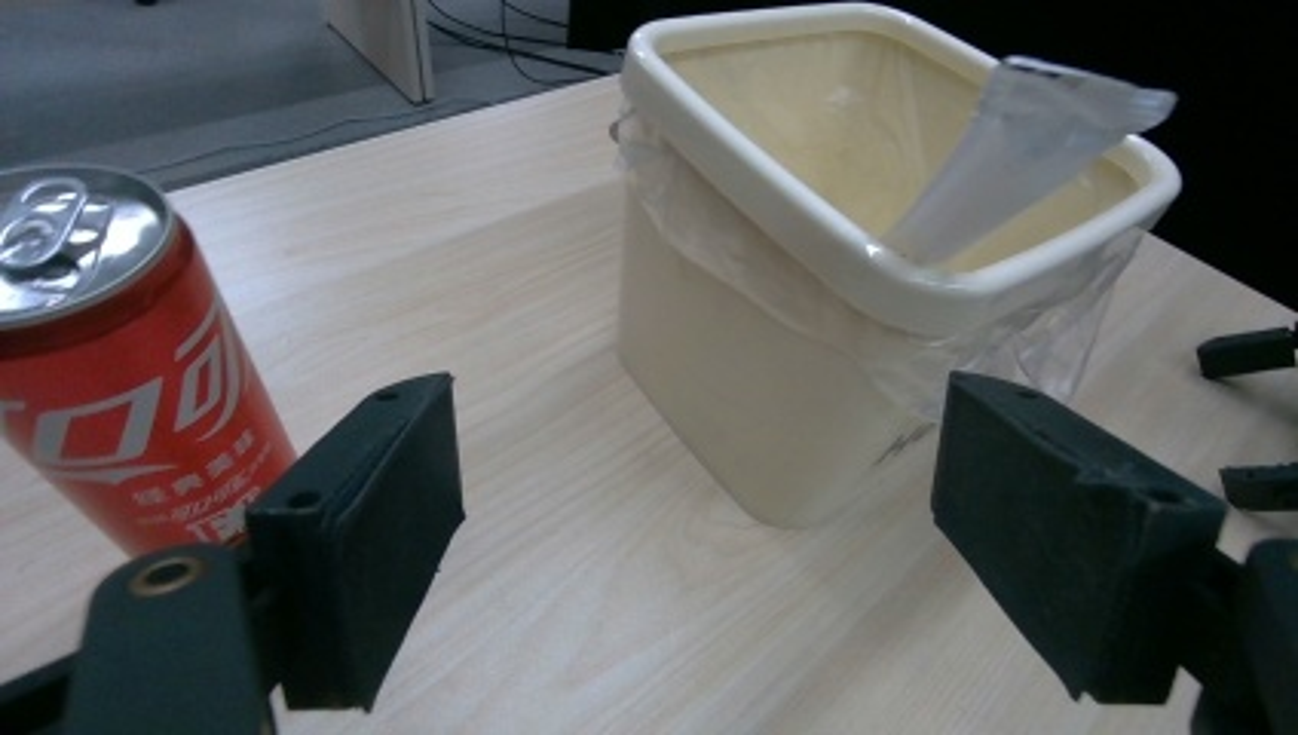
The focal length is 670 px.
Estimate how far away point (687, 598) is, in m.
0.261
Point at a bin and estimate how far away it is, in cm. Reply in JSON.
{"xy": [794, 338], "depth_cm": 21.4}
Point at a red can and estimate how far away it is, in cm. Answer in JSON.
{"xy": [136, 408], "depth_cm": 15.4}
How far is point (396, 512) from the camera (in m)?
0.078
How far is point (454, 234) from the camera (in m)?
0.385
